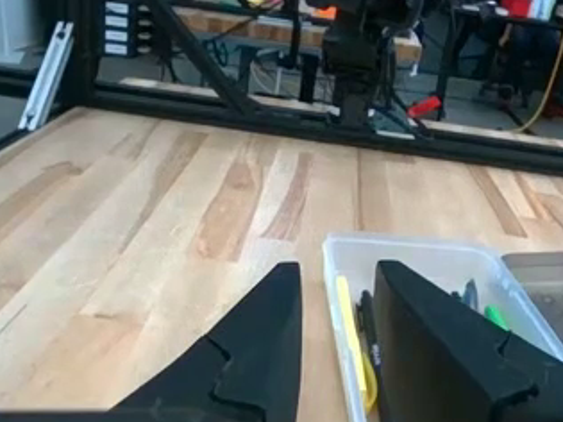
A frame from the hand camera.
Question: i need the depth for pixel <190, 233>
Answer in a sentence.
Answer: Measured from the camera, pixel <190, 233> is 48.7 cm away.

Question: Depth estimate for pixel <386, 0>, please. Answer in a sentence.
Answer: Looking through the camera, pixel <386, 0> is about 54.2 cm away.

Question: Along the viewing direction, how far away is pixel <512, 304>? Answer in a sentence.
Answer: The distance between the lens and pixel <512, 304> is 39.4 cm.

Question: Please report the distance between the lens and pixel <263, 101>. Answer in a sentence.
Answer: From where the picture was taken, pixel <263, 101> is about 81.3 cm away.

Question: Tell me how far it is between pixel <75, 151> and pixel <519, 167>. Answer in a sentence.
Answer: Going straight from pixel <75, 151> to pixel <519, 167> covers 54.1 cm.

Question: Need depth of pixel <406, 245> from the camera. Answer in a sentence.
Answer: The distance between the lens and pixel <406, 245> is 43.5 cm.

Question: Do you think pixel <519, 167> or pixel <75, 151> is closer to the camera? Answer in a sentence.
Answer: Of pixel <519, 167> and pixel <75, 151>, nearest the camera position is pixel <75, 151>.

